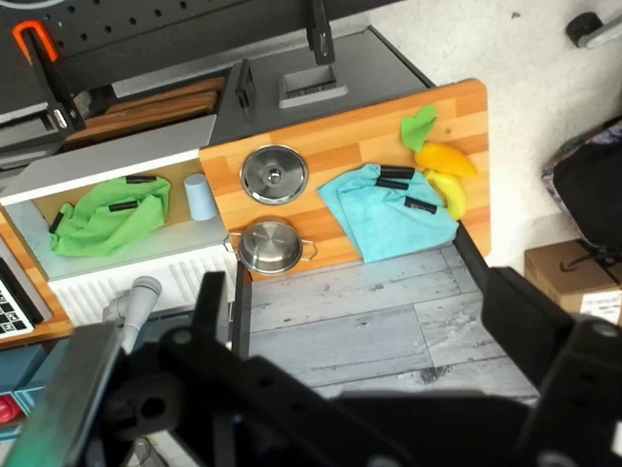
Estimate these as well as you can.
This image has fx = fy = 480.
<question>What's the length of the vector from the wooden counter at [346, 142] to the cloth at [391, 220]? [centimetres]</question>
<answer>13.6 centimetres.</answer>
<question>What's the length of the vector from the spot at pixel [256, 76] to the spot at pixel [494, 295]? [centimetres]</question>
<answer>90.5 centimetres.</answer>
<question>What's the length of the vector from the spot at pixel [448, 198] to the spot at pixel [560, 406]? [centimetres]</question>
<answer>62.2 centimetres.</answer>
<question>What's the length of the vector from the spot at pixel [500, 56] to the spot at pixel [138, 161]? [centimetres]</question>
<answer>93.5 centimetres.</answer>
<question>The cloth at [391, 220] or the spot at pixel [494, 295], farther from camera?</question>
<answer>The cloth at [391, 220].</answer>
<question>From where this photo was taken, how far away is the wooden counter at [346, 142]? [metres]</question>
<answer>0.674 metres.</answer>
